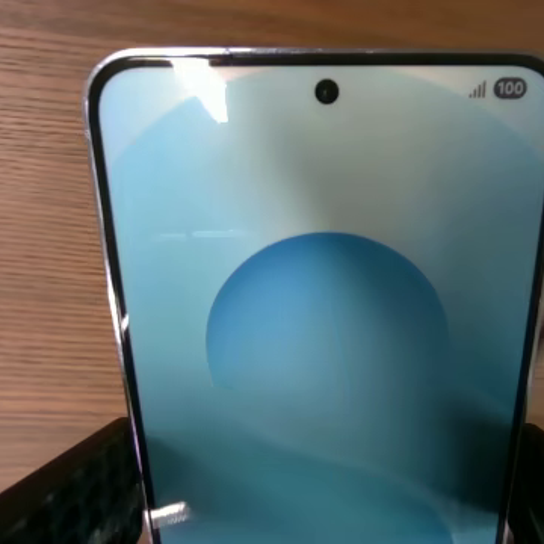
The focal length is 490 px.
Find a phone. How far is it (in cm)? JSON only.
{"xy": [327, 180], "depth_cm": 7.5}
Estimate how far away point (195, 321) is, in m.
0.08
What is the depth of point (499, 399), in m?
0.09
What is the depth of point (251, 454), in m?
0.09
